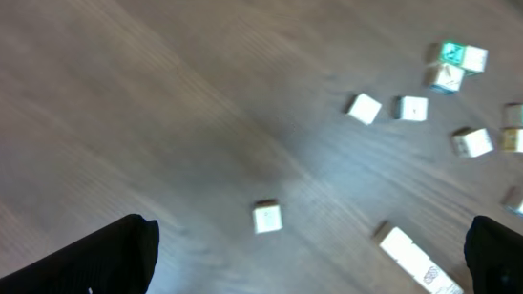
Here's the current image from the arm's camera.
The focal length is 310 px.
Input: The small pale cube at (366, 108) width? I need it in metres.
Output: 0.032 m
